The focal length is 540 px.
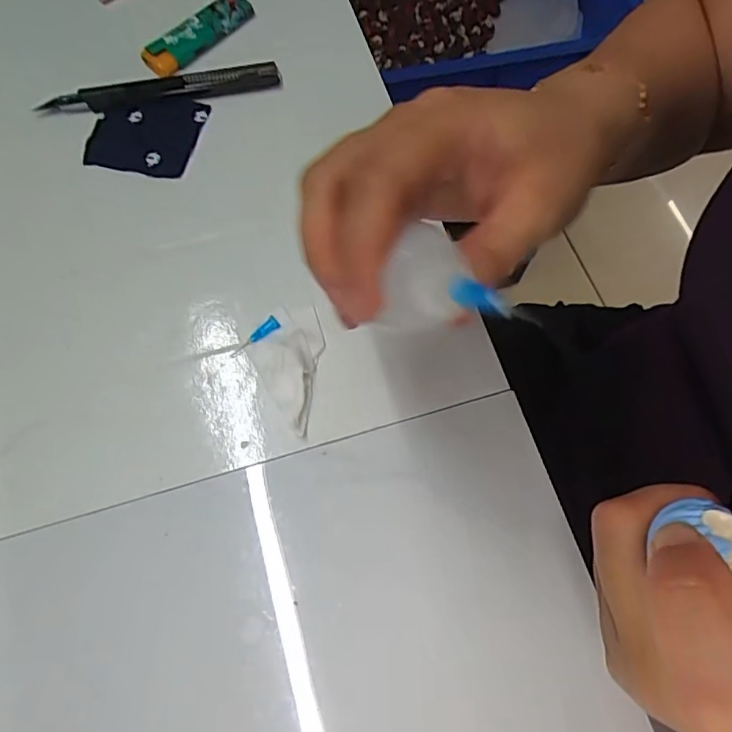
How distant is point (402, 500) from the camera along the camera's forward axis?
26.2 centimetres

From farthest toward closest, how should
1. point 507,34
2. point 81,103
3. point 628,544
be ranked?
point 507,34 > point 81,103 > point 628,544

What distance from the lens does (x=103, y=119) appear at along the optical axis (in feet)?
1.08

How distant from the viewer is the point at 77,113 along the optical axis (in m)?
0.33

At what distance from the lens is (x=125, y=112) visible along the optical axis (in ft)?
1.09

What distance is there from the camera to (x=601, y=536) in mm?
141

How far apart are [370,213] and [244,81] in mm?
246

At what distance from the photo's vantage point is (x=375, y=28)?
0.93m

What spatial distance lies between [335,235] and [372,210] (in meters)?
0.02

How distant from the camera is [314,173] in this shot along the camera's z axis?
0.17 meters

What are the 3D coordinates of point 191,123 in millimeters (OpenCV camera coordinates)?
(-108, -150, 336)

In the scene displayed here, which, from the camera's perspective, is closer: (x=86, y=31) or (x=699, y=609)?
(x=699, y=609)

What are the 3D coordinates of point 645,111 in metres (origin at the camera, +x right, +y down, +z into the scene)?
(0.116, -0.106, 0.225)

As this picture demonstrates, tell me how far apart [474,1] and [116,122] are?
0.84 metres

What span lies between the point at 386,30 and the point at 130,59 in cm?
65.5

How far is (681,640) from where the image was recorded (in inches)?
3.93

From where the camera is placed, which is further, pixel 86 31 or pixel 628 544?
pixel 86 31

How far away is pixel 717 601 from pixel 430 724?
0.625 feet

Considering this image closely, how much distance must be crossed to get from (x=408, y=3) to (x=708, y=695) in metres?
1.09

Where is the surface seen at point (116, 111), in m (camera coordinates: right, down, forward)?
(-0.152, -0.155, 0.331)

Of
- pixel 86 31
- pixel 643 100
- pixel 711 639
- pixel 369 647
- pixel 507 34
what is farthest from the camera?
pixel 507 34

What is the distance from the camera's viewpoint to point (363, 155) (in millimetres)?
167

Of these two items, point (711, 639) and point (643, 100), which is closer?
point (711, 639)
